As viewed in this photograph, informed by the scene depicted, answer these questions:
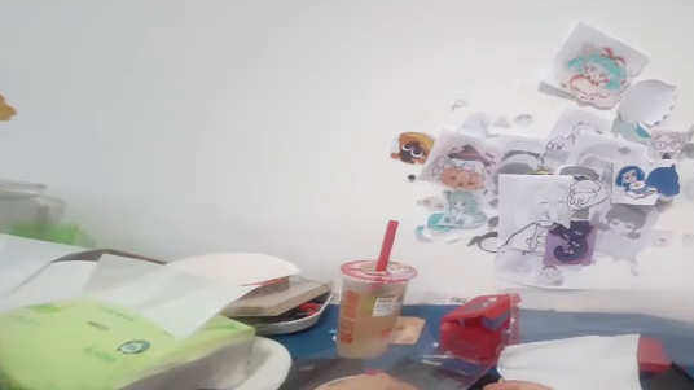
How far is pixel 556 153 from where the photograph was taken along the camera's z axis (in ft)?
1.927

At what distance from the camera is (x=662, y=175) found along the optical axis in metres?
0.525

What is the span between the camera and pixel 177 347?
1.439 feet

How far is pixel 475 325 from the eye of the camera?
0.539m

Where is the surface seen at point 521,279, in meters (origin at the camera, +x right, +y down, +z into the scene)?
(0.270, 0.189, 0.644)

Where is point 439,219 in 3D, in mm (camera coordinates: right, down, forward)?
(138, 51, 668)

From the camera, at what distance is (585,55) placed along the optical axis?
1.776 ft

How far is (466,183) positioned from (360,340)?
12.60 inches

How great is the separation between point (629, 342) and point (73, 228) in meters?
0.813

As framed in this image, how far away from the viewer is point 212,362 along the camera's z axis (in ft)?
1.496

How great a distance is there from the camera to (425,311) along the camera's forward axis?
0.631m

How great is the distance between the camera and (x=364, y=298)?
51.9 cm

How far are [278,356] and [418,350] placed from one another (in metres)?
0.157

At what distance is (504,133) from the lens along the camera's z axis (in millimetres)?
607

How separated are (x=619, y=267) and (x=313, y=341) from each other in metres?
0.479

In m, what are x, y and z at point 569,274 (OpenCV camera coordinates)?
(0.351, 0.180, 0.620)
